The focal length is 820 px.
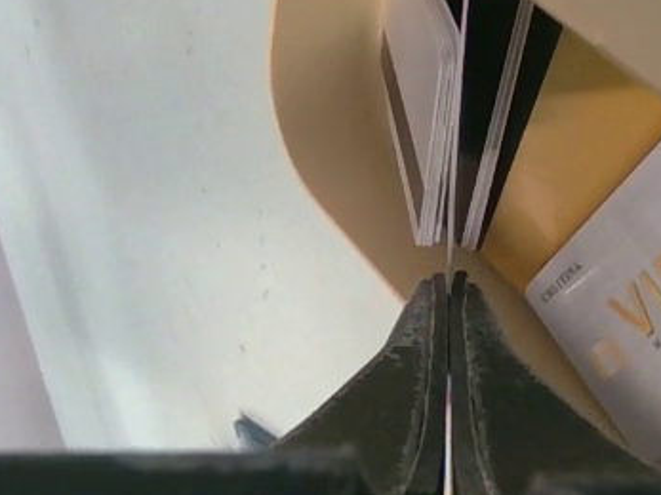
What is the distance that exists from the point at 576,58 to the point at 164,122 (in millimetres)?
307

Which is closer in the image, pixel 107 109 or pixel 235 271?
pixel 235 271

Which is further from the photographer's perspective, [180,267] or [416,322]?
[180,267]

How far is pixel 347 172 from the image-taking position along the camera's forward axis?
254 mm

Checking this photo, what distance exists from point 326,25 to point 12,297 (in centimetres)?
85.2

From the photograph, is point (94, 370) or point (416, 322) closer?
point (416, 322)

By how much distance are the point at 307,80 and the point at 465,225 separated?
0.225 feet

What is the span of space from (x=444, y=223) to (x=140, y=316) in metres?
0.405

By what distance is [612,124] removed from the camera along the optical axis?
0.592ft

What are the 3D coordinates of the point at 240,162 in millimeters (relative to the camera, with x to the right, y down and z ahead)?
(-40, -40, 391)

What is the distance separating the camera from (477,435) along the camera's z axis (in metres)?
0.080

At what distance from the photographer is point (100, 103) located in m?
0.535

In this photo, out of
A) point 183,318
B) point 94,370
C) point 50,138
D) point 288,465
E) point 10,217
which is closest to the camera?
point 288,465

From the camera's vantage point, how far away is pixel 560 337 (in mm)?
208

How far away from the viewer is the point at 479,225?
0.225 m

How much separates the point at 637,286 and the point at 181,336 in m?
0.391

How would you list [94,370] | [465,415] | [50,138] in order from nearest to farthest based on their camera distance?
[465,415], [50,138], [94,370]

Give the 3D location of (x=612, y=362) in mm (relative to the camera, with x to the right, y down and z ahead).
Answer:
(69, 28, 195)

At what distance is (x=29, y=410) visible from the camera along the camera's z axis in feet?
3.380

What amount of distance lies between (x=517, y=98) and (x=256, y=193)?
0.200 metres

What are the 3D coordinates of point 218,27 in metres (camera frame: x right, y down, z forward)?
(-0.049, -0.098, 0.370)

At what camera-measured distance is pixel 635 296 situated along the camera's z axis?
182mm

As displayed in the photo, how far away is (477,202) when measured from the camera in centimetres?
22.2
